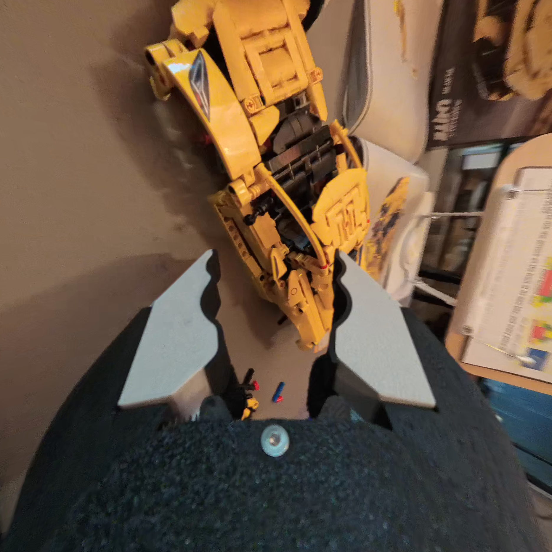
Tell me which of the stand at column 517, row 268 and point column 247, row 104 sits nearer to the lens. Reply in plain English.
Of the stand at column 517, row 268 and point column 247, row 104, nearest the camera position is point column 247, row 104.

Am I right that the car at column 271, row 68 is closer to the camera than point column 530, row 29, or not? (yes/no)
yes

Estimate how far from the lens point column 540, row 512 is. I need it in centimeters. No need to be exact. Reply in plain English.
In camera coordinates, point column 540, row 512 has a depth of 292 centimeters.

